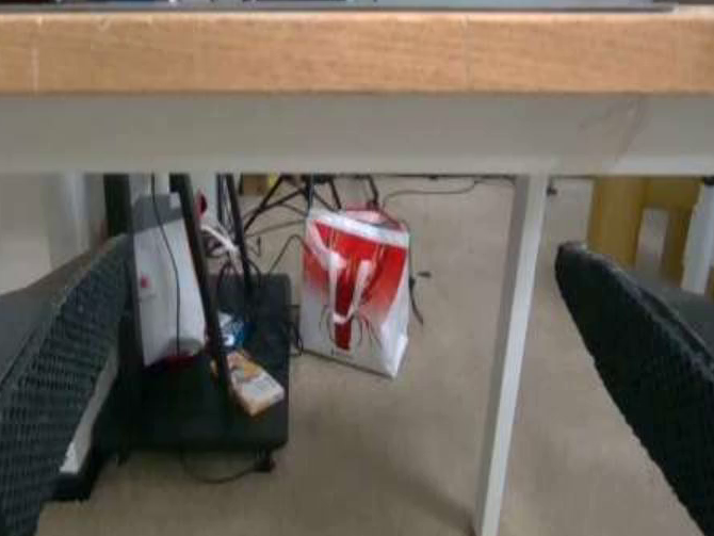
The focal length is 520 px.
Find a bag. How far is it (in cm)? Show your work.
Pixel: (354, 320)
Endpoints: (301, 288), (408, 295)
Size in pixels = sqrt((408 - 301)**2 + (295 - 288)**2) = 107 px
Physical size ~ 29.3 cm
Distance = focal length * physical size / size in pixels = 520 * 29.3 / 107 = 142.4 cm
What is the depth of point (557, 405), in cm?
131.9
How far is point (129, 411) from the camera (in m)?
1.164
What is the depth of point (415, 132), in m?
0.268
